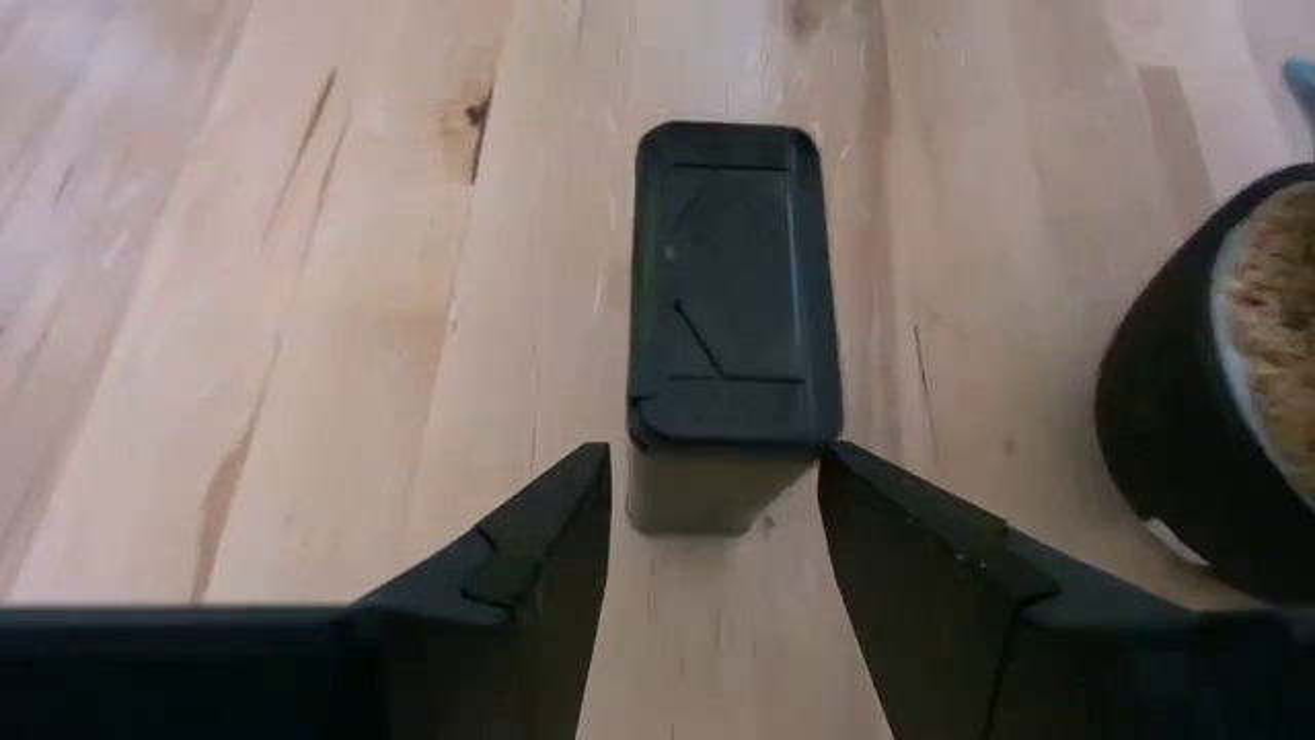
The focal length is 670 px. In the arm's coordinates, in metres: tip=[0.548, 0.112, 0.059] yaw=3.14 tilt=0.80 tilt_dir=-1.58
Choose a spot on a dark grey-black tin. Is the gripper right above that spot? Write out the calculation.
Dark grey-black tin: at (732, 288)
Going straight down, the gripper lands at: (719, 479)
Gap right in the image ≈ 0.001 m
Gap up in the image ≈ 0.021 m
Image right, in the arm's axes = (cos(yaw), sin(yaw)) = (cos(3.14), sin(3.14)) = (-1.000, 0.002)
Image up, in the arm's axes = (-sin(yaw), cos(yaw)) = (-0.002, -1.000)
Move = gap right × image right + gap up × image up = 0.001 × (-1.000, 0.002) + 0.021 × (-0.002, -1.000) = (-0.001, -0.021) m
Goal = tip + move = (0.548, 0.112) + (-0.001, -0.021) = (0.547, 0.091) m
Length of the move = √((-0.001)² + (-0.021)²) = 0.021 m
Lined up (within 0.02 m)? 0.021 ≥ 0.02, so no
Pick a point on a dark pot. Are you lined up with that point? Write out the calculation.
Dark pot: at (1225, 393)
Going straight down, the gripper lands at: (719, 479)
Gap right in the image ≈ 0.094 m
Gap up in the image ≈ 0.017 m
Image right, in the arm's axes = (cos(yaw), sin(yaw)) = (cos(3.14), sin(3.14)) = (-1.000, 0.002)
Image up, in the arm's axes = (-sin(yaw), cos(yaw)) = (-0.002, -1.000)
Move = gap right × image right + gap up × image up = 0.094 × (-1.000, 0.002) + 0.017 × (-0.002, -1.000) = (-0.094, -0.017) m
Goal = tip + move = (0.548, 0.112) + (-0.094, -0.017) = (0.454, 0.095) m
Length of the move = √((-0.094)² + (-0.017)²) = 0.096 m
Lined up (within 0.02 m)? 0.096 ≥ 0.02, so no
